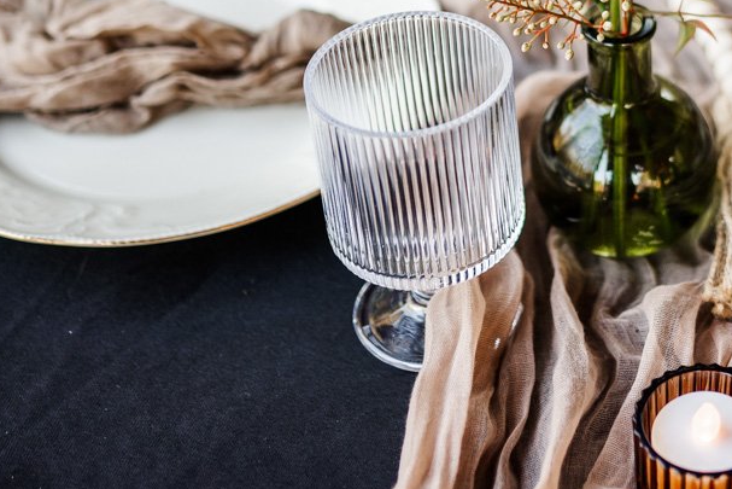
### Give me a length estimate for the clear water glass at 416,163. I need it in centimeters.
14.2 cm

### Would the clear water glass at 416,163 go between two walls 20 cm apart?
yes

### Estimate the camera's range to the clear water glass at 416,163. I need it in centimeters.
89.5 cm

